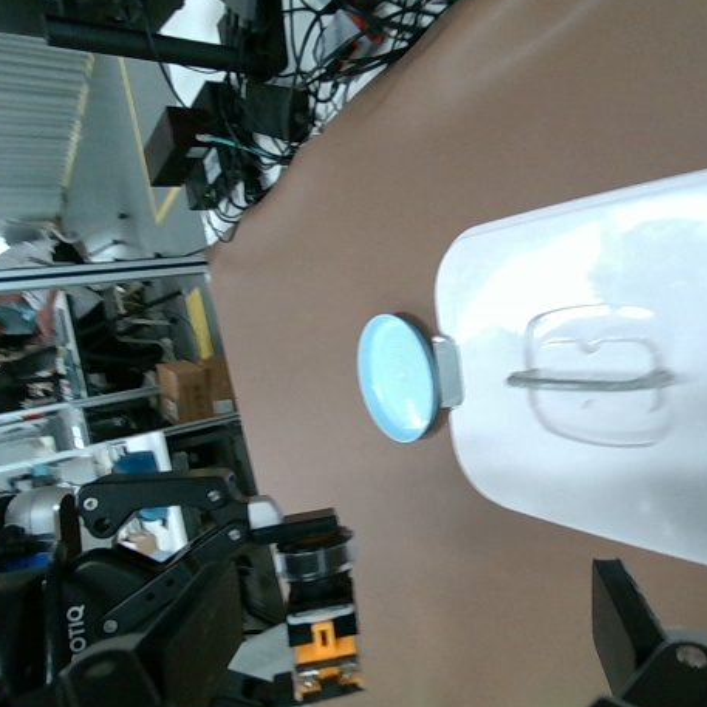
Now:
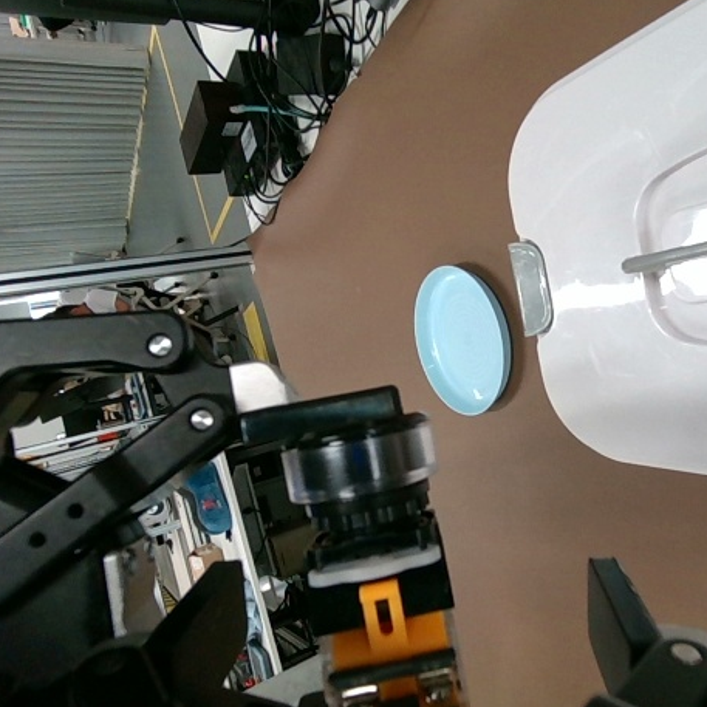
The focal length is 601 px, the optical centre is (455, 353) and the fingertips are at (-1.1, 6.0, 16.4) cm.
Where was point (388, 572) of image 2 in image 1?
[327, 617]
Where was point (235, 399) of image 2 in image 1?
[250, 521]
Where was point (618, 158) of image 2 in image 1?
[512, 296]
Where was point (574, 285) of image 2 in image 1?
[479, 377]
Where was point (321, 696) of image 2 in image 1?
[289, 675]
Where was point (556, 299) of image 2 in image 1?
[465, 384]
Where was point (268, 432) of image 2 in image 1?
[267, 539]
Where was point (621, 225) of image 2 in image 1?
[512, 342]
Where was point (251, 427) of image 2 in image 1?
[258, 536]
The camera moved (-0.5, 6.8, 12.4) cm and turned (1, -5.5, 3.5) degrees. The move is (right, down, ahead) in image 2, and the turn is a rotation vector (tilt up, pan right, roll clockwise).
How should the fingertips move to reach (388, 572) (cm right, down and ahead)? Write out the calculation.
In image 1: (327, 617)
Lens distortion: too large to triangulate
Depth ~ 13.5 cm
Right of the camera = (x - centre x) * depth / focal length = (388 - 455) * 13.5 / 601 = -1.5 cm
Down from the camera = (y - centre y) * depth / focal length = (572 - 353) * 13.5 / 601 = 4.9 cm
Offset = (right, down, depth) - fingertips = (-1.5, 4.9, 13.5) - (-1.1, 6.0, 16.4) = (-0.4, -1.1, -2.9) cm
Would the fingertips close on that exact spot? maybe
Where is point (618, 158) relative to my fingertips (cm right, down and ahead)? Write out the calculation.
In image 1: (512, 296)
Lens distortion: small
Corrected for the turn = (512, 296) rotated by (-1, 5.5, -3.5) degrees = (567, 301)
Disparity in y = 301 - 158 = 143 px
Pixels from centre = 301 - 353 = -52 px
Depth = (focal length * move down - pixels from centre * move ahead) / disparity = (601 * 6.8 - (-52) * 12.4) / 143 = (4086.8 - (-644.8)) / 143 = 4731.6 / 143 = 33.1 cm
Right of the camera = (x - centre x) * depth / focal length = (618 - 455) * 33.1 / 601 = 9.0 cm
Down from the camera = (y - centre y) * depth / focal length = (158 - 353) * 33.1 / 601 = -10.7 cm
Offset = (right, down, depth) - fingertips = (9.0, -10.7, 33.1) - (-1.1, 6.0, 16.4) = (10.1, -16.7, 16.7) cm
Would the fingertips close on that exact spot? no
